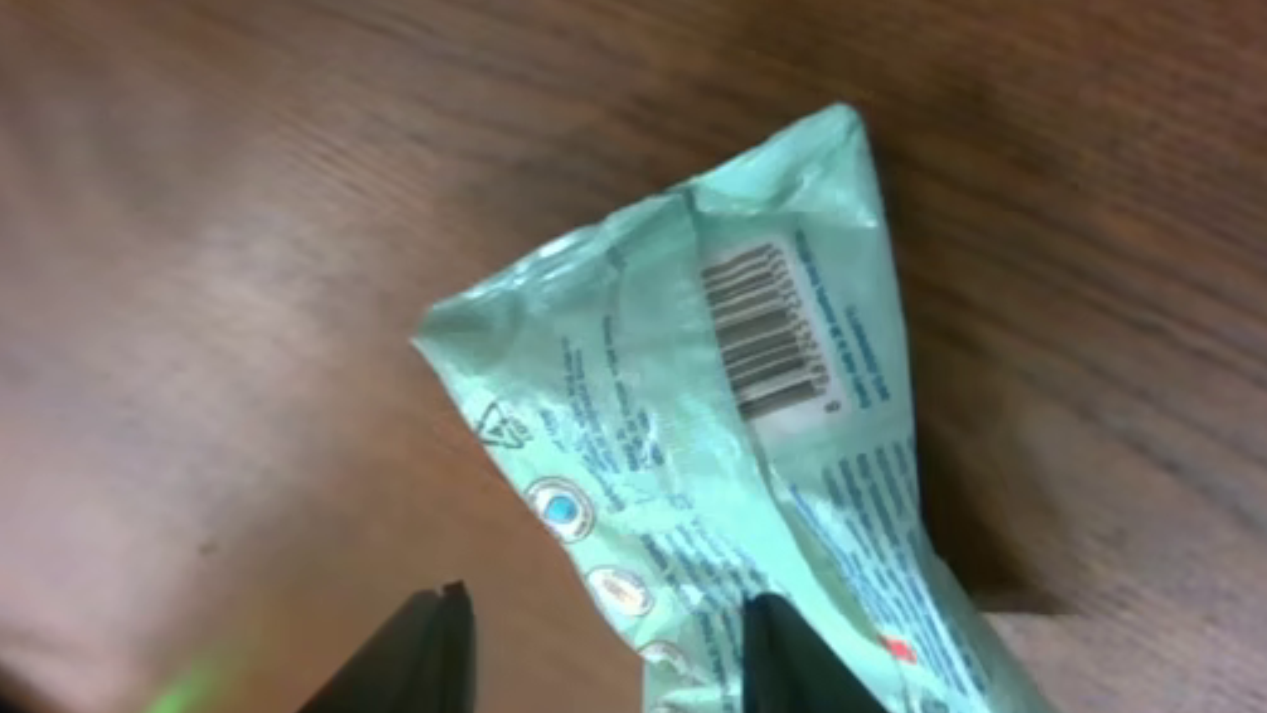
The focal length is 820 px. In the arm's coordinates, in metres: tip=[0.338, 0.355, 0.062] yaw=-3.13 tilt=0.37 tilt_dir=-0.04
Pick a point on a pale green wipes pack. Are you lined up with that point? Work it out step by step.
Pale green wipes pack: at (671, 364)
Spot straight below the gripper: (721, 391)
Gap right in the picture ≈ 0.000 m
Gap up in the picture ≈ 0.021 m
Picture right, in the arm's axes = (cos(yaw), sin(yaw)) = (cos(-3.13), sin(-3.13)) = (-1.000, -0.012)
Picture up, in the arm's axes = (-sin(yaw), cos(yaw)) = (0.012, -1.000)
Move = gap right · picture right + gap up · picture up = 0.000 · (-1.000, -0.012) + 0.021 · (0.012, -1.000) = (0.000, -0.021) m
Target = tip + move = (0.338, 0.355) + (0.000, -0.021) = (0.338, 0.334) m
Distance to move = √(0.000² + (-0.021)²) = 0.021 m
Lined up (within 0.02 m)? 0.021 ≥ 0.02, so no
